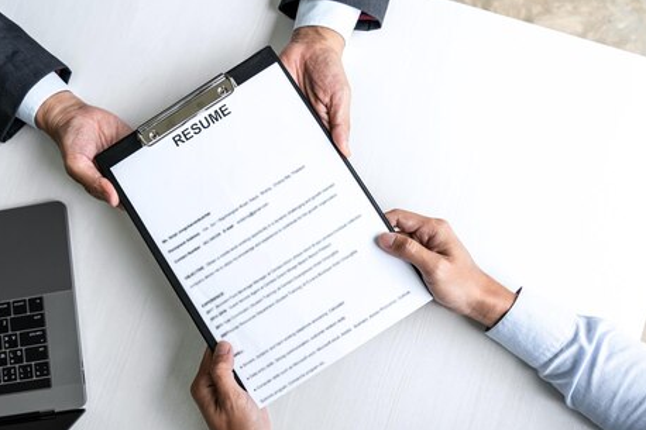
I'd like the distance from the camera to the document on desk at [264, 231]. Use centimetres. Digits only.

103

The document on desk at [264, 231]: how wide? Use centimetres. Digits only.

20

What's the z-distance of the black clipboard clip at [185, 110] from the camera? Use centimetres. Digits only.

103

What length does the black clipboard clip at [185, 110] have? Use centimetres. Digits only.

11

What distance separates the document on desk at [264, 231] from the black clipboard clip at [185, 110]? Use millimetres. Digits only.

139

